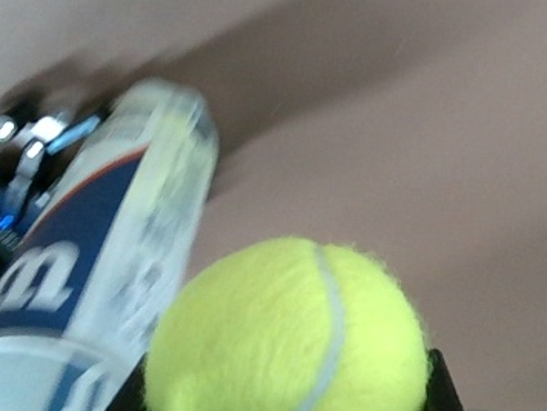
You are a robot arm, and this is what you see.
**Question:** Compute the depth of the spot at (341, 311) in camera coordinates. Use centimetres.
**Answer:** 12.1 centimetres

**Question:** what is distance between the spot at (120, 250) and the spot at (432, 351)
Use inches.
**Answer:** 6.3 inches

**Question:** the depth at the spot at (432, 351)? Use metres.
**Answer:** 0.150 metres

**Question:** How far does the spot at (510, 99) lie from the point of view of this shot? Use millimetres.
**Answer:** 361 millimetres

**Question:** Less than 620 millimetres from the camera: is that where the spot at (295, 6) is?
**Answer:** yes

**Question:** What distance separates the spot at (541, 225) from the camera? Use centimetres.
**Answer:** 43.1 centimetres

